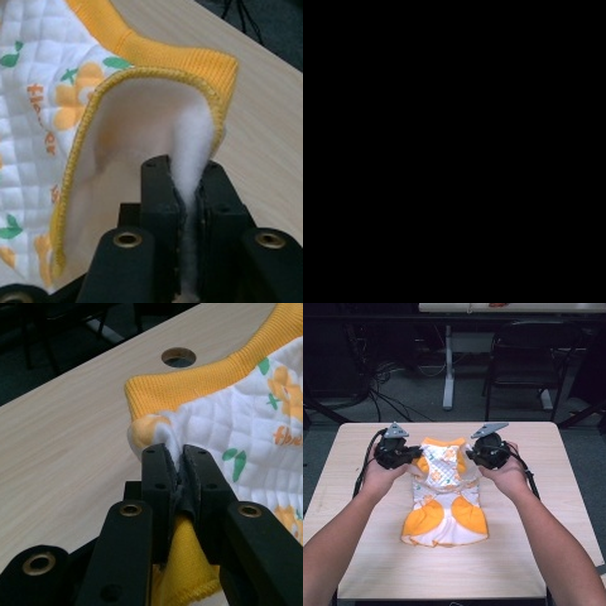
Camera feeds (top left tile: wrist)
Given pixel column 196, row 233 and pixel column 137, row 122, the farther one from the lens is pixel column 137, row 122.
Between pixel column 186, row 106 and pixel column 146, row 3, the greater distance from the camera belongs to pixel column 146, row 3.
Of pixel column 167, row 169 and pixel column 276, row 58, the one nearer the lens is pixel column 167, row 169.
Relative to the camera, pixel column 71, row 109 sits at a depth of 12 centimetres.
